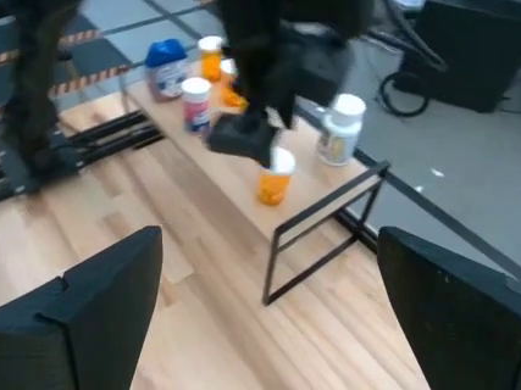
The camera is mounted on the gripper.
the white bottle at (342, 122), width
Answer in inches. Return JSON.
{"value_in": 1.9}
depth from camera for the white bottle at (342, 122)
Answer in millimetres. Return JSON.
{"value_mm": 518}
